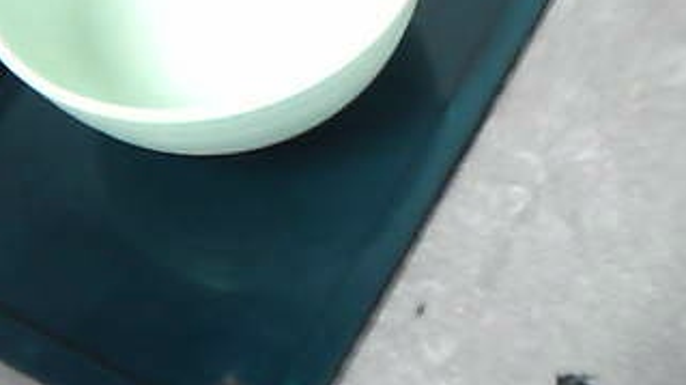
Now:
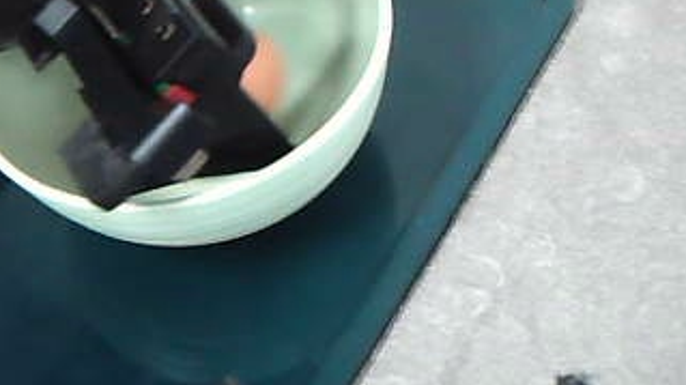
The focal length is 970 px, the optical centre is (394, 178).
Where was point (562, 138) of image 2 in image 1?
[604, 19]
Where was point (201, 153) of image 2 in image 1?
moved
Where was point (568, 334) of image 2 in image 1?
[615, 230]
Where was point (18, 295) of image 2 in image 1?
[31, 206]
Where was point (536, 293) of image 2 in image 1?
[579, 188]
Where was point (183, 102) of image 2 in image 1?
moved
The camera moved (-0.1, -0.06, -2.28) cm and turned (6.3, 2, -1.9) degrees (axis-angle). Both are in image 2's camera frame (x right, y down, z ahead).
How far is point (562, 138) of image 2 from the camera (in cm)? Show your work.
In image 1: (604, 19)
Lens distortion: small
With the camera's turn undone = (604, 19) rotated by (-6.3, -2, 1.9) degrees = (570, 134)
Parallax in x = 570 - 562 = 8 px, too small to triangulate
Estimated depth ≈ 35.9 cm
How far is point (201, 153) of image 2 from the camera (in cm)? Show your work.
In image 1: it moved, so can't triangulate
Estimated depth ≈ 28.3 cm
